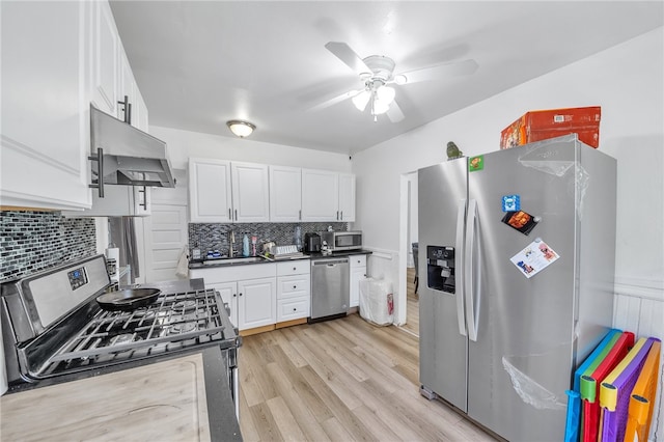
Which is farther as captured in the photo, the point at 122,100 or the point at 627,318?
the point at 627,318

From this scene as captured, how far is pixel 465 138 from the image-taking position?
2.51 metres

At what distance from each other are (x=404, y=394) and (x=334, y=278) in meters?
1.70

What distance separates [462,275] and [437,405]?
106 centimetres

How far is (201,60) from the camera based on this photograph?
1770 mm

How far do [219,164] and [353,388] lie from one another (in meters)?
2.76

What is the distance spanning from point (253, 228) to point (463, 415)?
9.88 feet

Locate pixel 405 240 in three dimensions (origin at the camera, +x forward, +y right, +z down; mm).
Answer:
(3309, 933, 245)

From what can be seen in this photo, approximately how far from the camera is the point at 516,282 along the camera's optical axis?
4.87 feet

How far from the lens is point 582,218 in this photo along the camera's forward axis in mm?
1322

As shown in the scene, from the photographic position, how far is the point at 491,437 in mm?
1660

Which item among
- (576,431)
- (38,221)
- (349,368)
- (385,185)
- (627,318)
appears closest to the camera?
(38,221)

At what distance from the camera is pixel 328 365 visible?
2453 mm

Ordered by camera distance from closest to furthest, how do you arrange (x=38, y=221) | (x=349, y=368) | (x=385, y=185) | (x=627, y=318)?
1. (x=38, y=221)
2. (x=627, y=318)
3. (x=349, y=368)
4. (x=385, y=185)

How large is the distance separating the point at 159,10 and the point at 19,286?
141 cm

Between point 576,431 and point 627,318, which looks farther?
point 627,318

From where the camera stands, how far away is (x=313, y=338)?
119 inches

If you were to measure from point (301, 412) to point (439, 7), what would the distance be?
2639 millimetres

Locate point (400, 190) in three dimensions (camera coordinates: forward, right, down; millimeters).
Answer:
(3287, 874, -388)

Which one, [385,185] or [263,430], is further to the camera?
[385,185]

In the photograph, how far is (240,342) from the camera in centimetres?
106

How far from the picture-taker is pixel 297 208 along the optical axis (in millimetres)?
3641

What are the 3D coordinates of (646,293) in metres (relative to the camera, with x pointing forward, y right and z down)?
(1.51, 1.83, 0.42)
